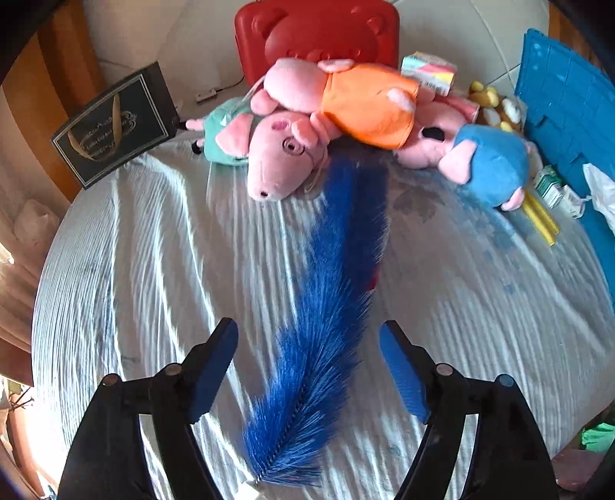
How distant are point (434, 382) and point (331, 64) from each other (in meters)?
0.295

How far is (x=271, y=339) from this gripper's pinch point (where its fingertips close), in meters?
0.069

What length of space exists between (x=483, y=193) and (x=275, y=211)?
249 millimetres

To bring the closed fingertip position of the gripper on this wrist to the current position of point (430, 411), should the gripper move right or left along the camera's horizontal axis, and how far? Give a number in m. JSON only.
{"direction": "right", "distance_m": 0.039}

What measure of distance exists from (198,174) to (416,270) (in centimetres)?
31.4

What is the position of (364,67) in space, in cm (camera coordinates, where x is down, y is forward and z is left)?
(-20.8, 18.9, -6.4)

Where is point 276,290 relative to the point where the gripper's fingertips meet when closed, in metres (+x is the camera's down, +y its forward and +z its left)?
(-0.007, 0.077, 0.025)

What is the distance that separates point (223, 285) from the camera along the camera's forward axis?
0.704 feet

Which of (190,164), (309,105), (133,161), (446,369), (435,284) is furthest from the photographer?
(133,161)

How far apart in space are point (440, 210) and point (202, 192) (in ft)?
0.978

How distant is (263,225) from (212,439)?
0.702 ft

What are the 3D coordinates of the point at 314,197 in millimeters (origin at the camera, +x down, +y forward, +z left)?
(-69, 260, -9)

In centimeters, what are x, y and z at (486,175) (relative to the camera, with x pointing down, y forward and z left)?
(-9.5, 19.9, -20.5)

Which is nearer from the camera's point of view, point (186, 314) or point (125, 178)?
point (186, 314)

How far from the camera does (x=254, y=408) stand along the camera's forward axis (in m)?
0.158

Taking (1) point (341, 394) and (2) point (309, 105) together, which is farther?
(2) point (309, 105)

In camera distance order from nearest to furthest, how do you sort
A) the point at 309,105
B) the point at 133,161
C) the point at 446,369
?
the point at 446,369
the point at 309,105
the point at 133,161

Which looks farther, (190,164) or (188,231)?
(190,164)

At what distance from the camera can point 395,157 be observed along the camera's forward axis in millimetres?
287

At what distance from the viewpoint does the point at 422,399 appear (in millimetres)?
61

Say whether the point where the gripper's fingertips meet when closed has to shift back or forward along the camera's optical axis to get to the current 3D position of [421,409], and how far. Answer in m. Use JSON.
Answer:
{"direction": "back", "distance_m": 0.070}

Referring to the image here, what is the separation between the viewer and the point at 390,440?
0.133 metres

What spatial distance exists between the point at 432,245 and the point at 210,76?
71.0 cm

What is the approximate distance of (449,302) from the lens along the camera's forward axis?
0.184 m

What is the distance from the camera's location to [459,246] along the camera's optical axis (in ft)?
0.696

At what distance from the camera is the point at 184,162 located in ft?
1.091

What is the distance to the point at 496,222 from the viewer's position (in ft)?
0.731
